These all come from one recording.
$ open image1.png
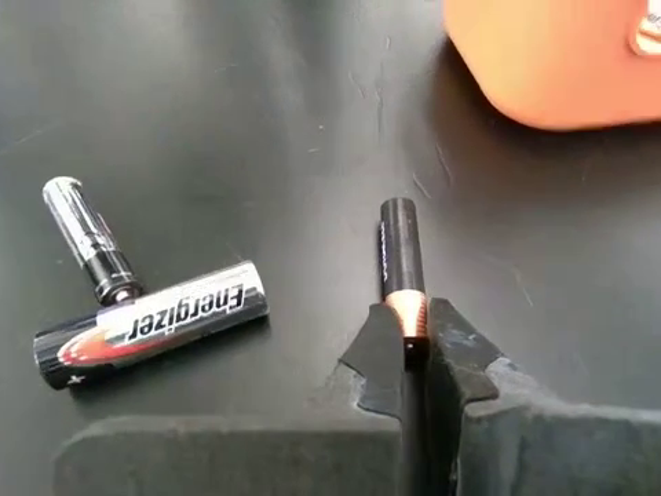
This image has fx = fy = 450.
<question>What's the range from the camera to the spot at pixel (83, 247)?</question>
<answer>Around 11.6 centimetres</answer>
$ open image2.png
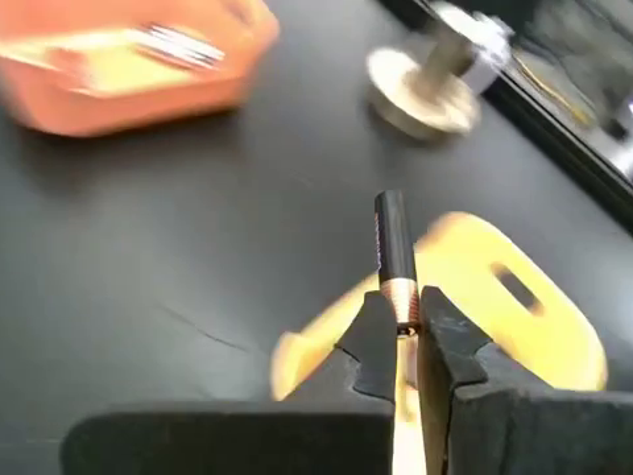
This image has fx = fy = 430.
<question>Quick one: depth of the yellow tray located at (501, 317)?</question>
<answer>Around 23.6 centimetres</answer>
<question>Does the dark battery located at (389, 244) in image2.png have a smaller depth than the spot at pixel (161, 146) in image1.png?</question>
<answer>Yep</answer>
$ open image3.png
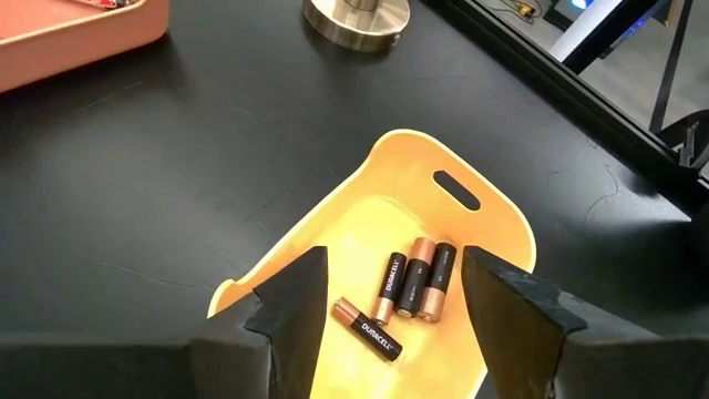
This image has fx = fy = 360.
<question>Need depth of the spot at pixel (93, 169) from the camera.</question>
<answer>Around 20.1 centimetres</answer>
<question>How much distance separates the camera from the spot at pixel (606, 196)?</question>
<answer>Around 32.5 centimetres</answer>
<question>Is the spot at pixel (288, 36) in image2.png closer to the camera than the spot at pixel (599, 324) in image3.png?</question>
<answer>Nope</answer>
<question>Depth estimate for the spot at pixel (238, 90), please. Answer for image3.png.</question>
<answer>Around 25.7 centimetres</answer>
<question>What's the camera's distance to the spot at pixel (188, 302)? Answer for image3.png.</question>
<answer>Around 18.4 centimetres</answer>
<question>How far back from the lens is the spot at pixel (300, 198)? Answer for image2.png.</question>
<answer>Around 29.3 centimetres</answer>
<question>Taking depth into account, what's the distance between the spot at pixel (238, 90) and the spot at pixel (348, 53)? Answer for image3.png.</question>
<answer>Around 10.6 centimetres</answer>
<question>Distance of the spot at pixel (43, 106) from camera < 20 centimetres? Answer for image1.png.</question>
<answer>Yep</answer>
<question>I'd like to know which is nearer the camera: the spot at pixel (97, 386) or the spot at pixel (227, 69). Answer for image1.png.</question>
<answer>The spot at pixel (97, 386)</answer>
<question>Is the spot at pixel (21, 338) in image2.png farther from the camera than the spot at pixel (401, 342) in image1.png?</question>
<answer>Yep</answer>
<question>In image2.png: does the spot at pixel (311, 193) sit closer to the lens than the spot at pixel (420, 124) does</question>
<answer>Yep</answer>
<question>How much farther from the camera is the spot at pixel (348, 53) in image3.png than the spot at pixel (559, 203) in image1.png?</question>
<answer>17.3 centimetres</answer>
